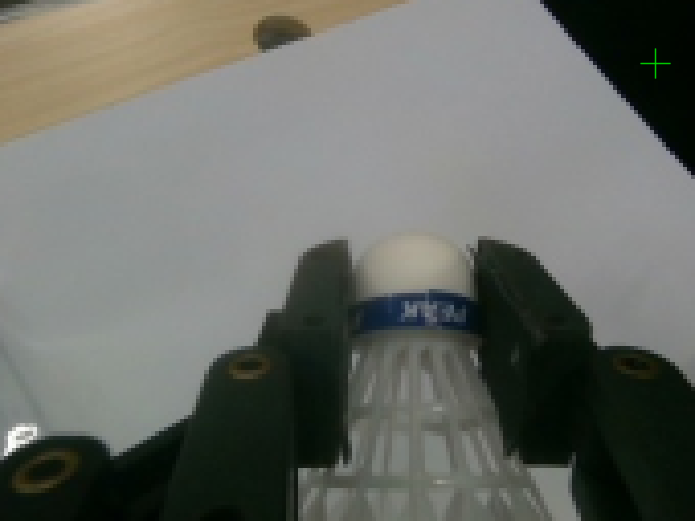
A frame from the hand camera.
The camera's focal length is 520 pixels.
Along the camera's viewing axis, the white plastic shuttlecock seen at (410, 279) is 94 mm out.
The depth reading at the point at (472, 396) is 87 mm.
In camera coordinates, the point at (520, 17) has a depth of 476 mm.
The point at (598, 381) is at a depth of 68 mm.
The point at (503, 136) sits 419 mm from the camera.
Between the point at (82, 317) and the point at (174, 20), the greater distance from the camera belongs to the point at (174, 20).
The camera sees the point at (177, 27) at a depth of 398 mm.
